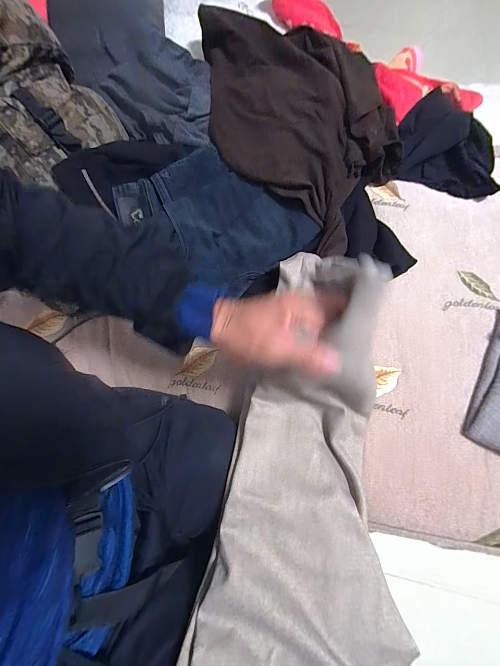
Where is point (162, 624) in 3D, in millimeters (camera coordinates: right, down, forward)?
(-106, 351, 372)

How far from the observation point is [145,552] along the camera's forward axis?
0.391 metres

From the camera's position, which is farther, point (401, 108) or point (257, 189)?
point (401, 108)

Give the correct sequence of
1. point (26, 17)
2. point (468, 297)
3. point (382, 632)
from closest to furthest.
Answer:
point (382, 632)
point (26, 17)
point (468, 297)

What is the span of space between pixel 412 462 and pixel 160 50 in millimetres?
875

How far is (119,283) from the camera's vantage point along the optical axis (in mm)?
288

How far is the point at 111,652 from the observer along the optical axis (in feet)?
1.164

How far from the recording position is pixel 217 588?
0.363m

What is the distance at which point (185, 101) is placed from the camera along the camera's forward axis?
56.9 cm

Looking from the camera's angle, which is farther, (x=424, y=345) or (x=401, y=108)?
(x=401, y=108)

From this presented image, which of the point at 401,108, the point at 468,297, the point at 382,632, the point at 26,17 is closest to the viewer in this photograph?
the point at 382,632

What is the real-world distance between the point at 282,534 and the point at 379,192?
64.7cm

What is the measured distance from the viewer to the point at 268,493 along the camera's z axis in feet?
1.320

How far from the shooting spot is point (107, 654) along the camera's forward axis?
1.157 ft

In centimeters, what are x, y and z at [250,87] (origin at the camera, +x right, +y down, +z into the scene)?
(0.2, -47.0, 55.0)

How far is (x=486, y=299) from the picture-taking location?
1.777 ft

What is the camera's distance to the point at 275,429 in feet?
1.461

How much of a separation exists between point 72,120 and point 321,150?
405 mm

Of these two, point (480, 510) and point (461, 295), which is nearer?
point (480, 510)

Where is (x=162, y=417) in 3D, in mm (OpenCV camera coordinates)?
(-126, 121, 436)

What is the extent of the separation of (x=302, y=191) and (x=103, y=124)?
14.05 inches

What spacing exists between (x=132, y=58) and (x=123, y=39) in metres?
0.036

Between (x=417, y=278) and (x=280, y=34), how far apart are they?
0.553 meters
